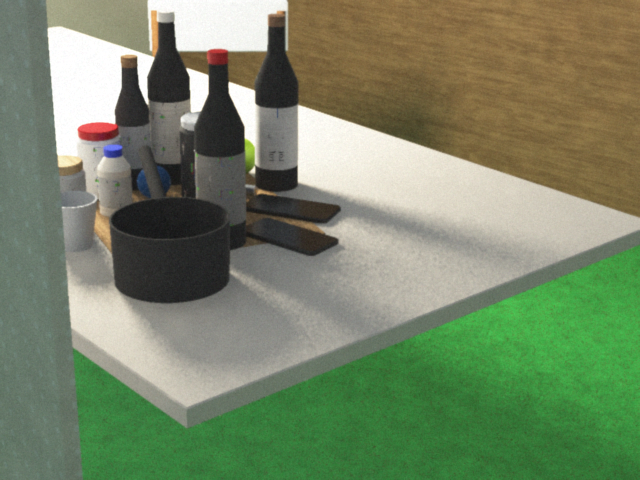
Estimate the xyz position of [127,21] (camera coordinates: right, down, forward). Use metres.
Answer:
(-0.845, -0.959, 5.083)

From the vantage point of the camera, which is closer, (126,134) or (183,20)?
(126,134)

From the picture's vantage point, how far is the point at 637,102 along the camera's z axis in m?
3.86

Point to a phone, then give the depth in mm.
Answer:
[292, 208], 1921 mm

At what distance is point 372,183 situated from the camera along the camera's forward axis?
207.0cm

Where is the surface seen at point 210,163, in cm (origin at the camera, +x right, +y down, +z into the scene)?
(-16.2, -11.3, 171.8)

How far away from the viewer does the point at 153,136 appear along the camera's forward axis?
2.02m

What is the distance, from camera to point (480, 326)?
337.6 cm

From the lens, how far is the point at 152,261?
5.151 feet

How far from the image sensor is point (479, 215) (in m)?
1.93

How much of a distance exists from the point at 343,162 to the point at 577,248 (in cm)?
54.5

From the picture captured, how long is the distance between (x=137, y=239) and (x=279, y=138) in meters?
0.49

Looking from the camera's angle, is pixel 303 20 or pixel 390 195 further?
pixel 303 20

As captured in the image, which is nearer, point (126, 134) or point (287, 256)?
point (287, 256)

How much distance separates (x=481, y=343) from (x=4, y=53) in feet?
7.70

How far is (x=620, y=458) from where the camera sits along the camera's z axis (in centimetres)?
273.4

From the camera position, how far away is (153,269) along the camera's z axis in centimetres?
157.5

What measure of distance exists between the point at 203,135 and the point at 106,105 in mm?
884
